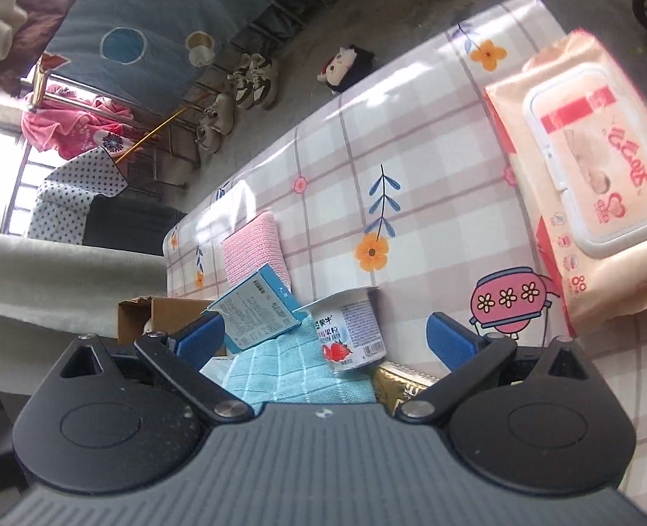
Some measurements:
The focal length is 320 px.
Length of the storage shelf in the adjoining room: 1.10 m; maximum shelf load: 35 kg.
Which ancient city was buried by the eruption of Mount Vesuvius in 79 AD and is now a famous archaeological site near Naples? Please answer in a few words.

Pompeii

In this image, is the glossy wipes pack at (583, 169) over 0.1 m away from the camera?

yes

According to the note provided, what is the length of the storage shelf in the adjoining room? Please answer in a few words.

1.10 m

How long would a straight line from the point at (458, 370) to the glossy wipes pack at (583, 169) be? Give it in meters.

0.174 m

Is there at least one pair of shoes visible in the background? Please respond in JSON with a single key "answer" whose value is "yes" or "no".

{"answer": "yes"}

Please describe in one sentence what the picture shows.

A two-fingered gripper with blue tips is positioned over a table with a patterned cloth, on which small household items are gathered, while shoes and a rack stand on the floor beyond.

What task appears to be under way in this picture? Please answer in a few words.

Picking up items from a table

